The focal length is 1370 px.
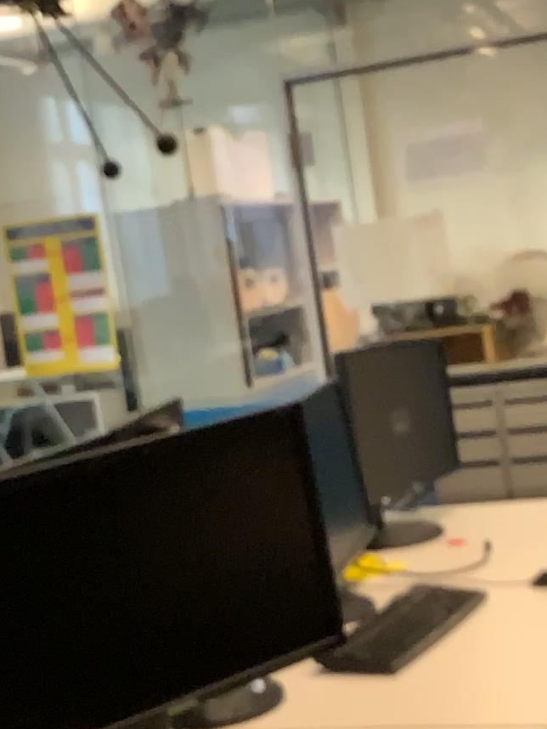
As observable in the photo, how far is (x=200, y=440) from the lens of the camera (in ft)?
6.09

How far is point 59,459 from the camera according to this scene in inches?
70.3

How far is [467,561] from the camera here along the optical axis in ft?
9.57

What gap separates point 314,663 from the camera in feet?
7.75

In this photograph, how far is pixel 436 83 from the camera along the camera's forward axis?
4750 mm

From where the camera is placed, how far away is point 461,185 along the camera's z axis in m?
4.74

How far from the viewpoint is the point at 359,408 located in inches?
127
